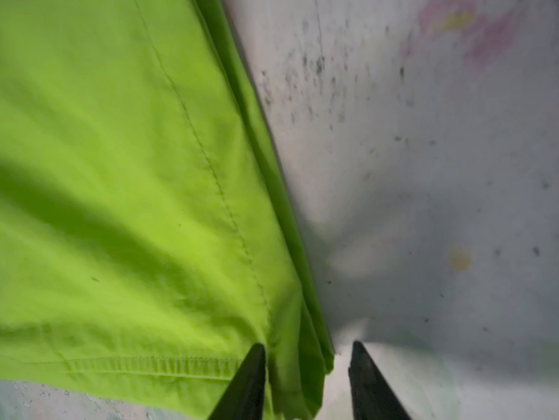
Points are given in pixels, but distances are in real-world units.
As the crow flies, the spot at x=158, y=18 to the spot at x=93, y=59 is 3.7 cm.
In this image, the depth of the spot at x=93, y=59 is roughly 11.1 cm.
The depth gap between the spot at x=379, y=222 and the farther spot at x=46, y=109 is 4.2 cm.
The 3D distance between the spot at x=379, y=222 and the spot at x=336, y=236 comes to 1.7 cm.
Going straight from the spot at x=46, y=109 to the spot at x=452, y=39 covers 17.4 cm.
